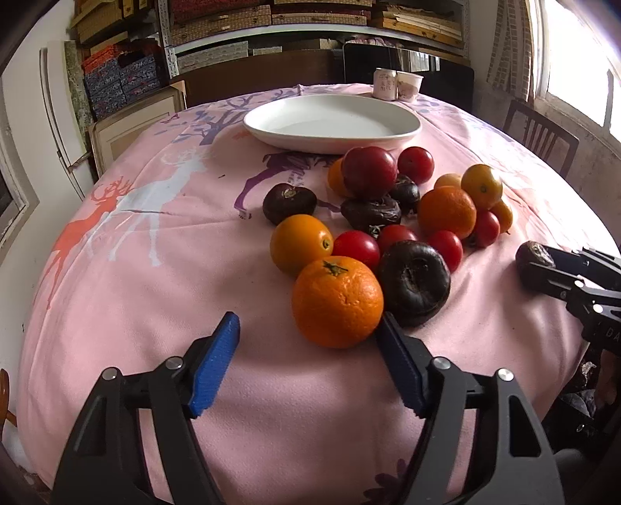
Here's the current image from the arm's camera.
[INFO] the point at (197, 158) minus the point at (386, 378) depth: 19.6 centimetres
[INFO] the point at (133, 129) minus the point at (127, 280) depth: 77.0 centimetres
[INFO] the point at (298, 56) minus the point at (241, 267) depth: 78.6 centimetres
[INFO] viewer distance to the point at (491, 248): 15.1 centimetres
[INFO] estimated 3D distance, the point at (241, 267) to the point at (386, 378): 11.3 centimetres
[INFO] measured distance the point at (133, 129) to the point at (127, 280): 132.8 centimetres
